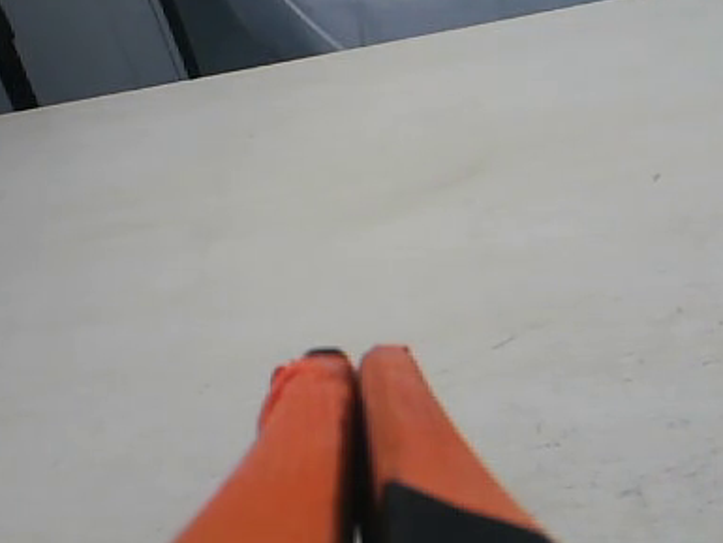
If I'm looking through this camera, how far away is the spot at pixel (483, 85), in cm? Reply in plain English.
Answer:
In camera coordinates, the spot at pixel (483, 85) has a depth of 62.0 cm.
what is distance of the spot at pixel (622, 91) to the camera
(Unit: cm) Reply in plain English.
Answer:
The spot at pixel (622, 91) is at a depth of 56.9 cm.
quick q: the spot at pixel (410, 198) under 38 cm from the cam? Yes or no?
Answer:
no
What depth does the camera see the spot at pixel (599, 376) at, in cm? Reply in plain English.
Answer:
The camera is separated from the spot at pixel (599, 376) by 38.6 cm.
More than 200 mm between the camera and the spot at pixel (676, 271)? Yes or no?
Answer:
yes
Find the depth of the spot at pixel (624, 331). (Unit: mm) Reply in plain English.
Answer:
The depth of the spot at pixel (624, 331) is 403 mm.
